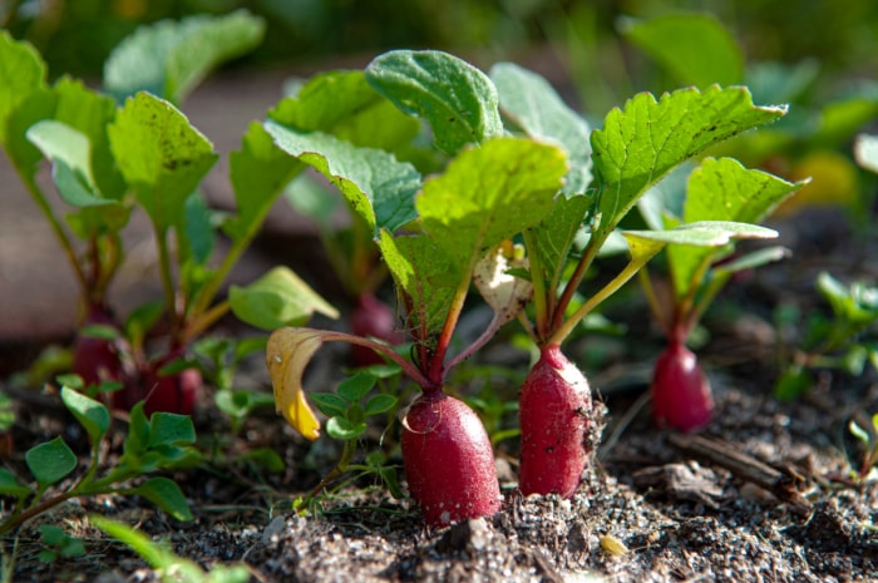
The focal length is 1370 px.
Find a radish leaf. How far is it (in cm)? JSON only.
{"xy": [664, 141], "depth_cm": 38.0}
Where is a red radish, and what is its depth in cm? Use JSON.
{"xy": [555, 425], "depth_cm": 39.3}
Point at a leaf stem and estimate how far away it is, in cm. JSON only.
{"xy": [55, 230], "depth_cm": 47.2}
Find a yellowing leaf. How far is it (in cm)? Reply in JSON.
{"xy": [290, 376], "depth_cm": 37.5}
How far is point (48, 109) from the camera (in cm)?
46.0
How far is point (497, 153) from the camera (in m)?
0.344
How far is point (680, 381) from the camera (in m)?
0.465
